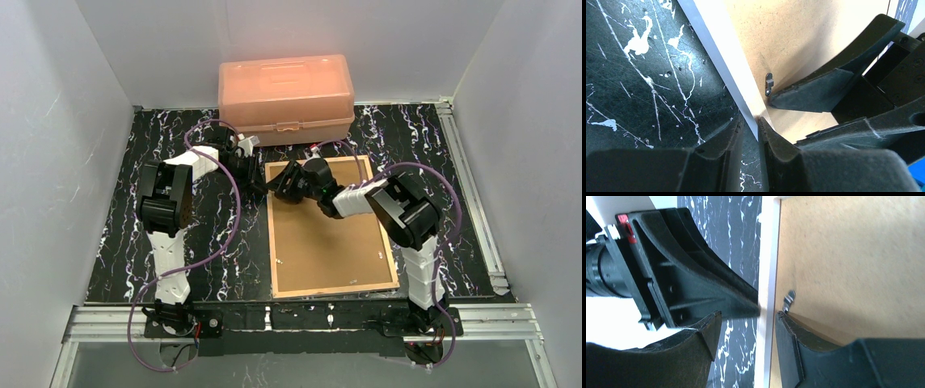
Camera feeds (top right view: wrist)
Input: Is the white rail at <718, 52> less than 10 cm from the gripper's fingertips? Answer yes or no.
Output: Yes
